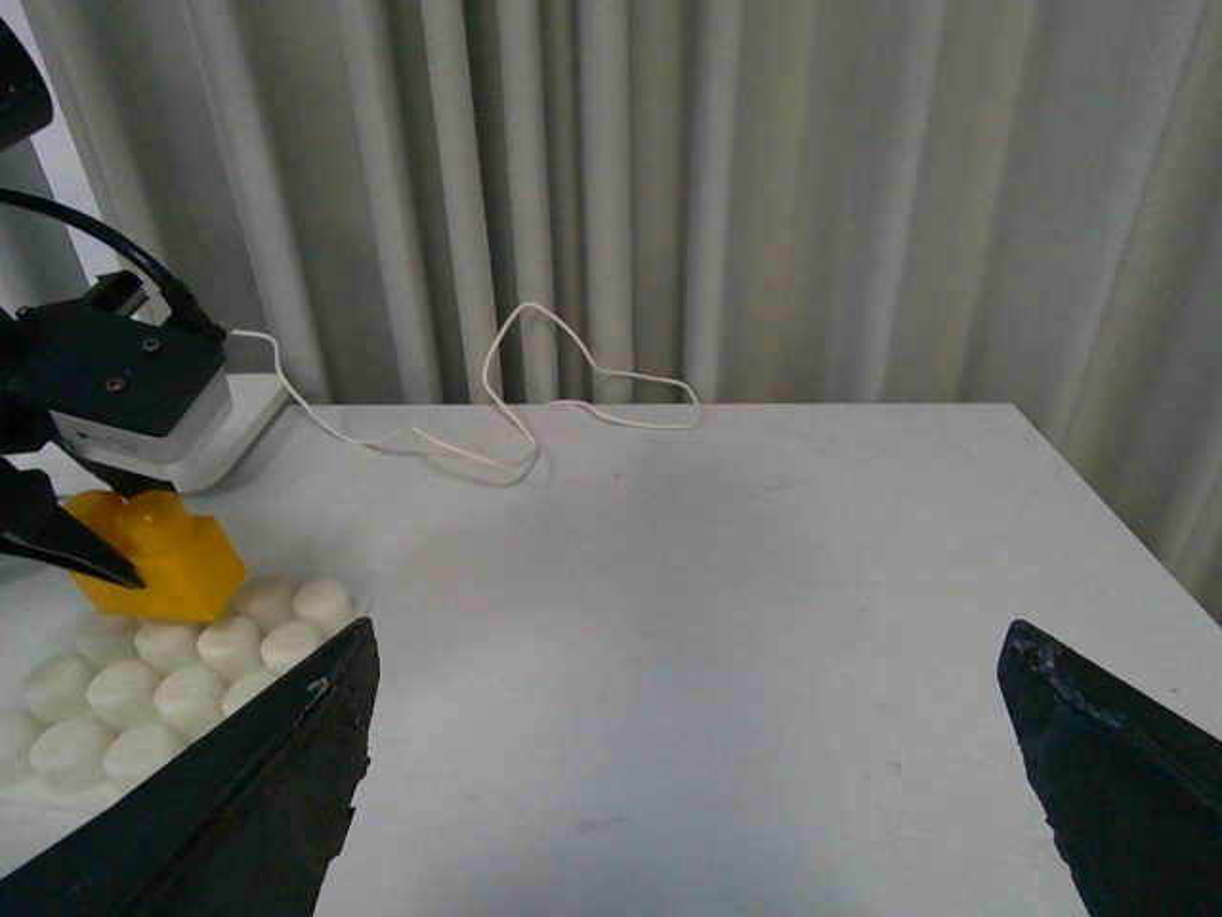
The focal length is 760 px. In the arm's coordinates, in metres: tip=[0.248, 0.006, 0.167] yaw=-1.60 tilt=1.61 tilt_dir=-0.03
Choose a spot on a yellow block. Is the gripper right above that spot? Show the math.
Yellow block: pixel (188, 564)
Spot straight below the gripper: below the picture
Gap right in the picture ~ -0.190 m
Gap up in the picture ~ 0.183 m
Picture right, in the arm's axes = (cos(yaw), sin(yaw)) = (cos(-1.60), sin(-1.60)) = (-0.029, -1.000)
Picture up, in the arm's axes = (-sin(yaw), cos(yaw)) = (1.000, -0.029)
Move = gap right * picture right + gap up * picture up = -0.190 * (-0.029, -1.000) + 0.183 * (1.000, -0.029) = (0.189, 0.185) m
New position = tip + move = (0.248, 0.006) + (0.189, 0.185) = (0.437, 0.191) m
Length of the move = sqrt(0.189**2 + 0.185**2) = 0.264 m
Lined up (within 0.02 m)? 0.264 >= 0.02, so no
